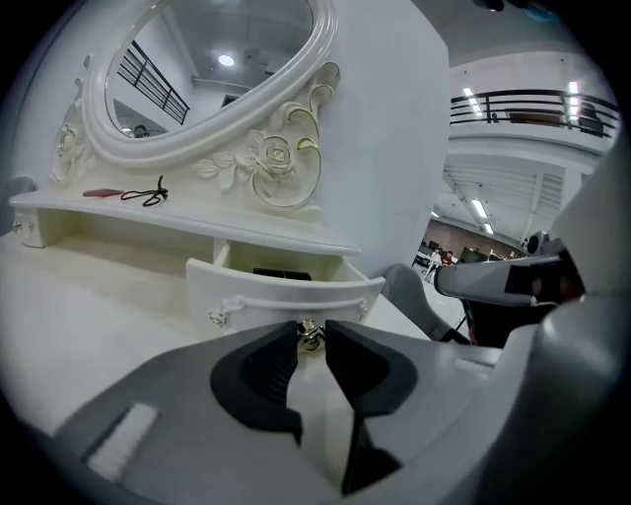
Is the spot at column 257, row 182 nearer to the camera than the spot at column 369, row 253, or the other way round?
Answer: The spot at column 257, row 182.
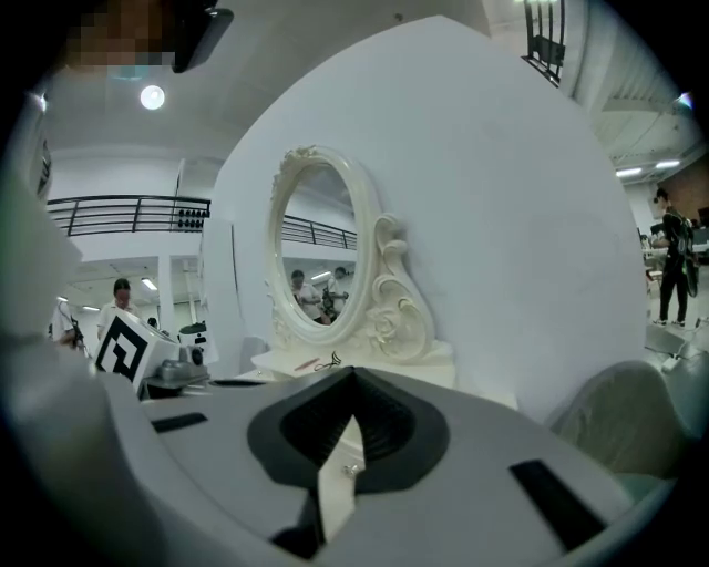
Is the spot at column 253, row 247 nearer to the camera than the spot at column 283, row 222, or the other way round?
Answer: The spot at column 283, row 222.
